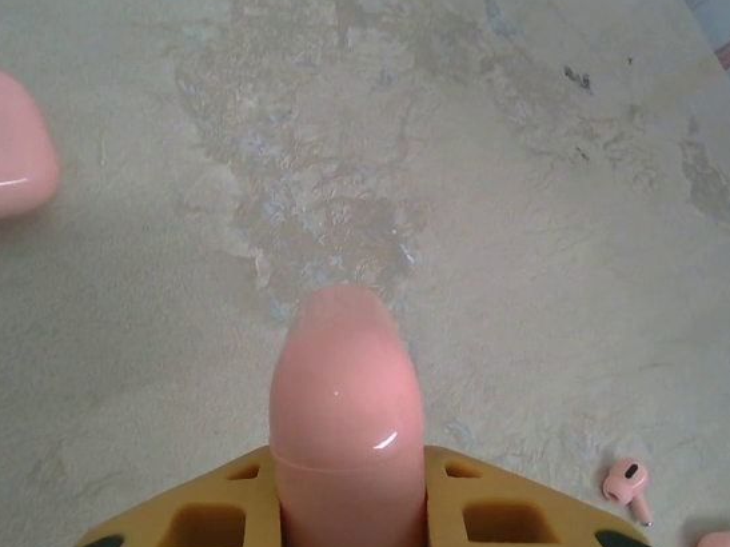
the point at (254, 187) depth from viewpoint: 20.0 cm
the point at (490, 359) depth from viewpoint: 23.5 cm
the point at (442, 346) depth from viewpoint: 22.2 cm
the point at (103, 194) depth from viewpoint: 16.8 cm
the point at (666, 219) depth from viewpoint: 37.7 cm
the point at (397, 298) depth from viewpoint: 21.9 cm
